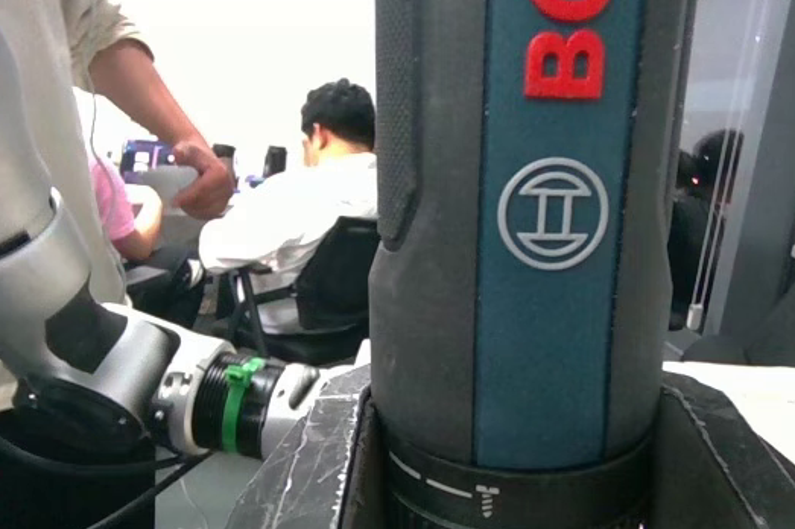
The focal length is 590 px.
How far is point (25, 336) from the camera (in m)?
0.28
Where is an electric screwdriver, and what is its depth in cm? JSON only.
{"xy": [531, 67], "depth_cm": 5.9}
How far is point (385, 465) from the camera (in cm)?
7.9
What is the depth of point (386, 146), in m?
0.07
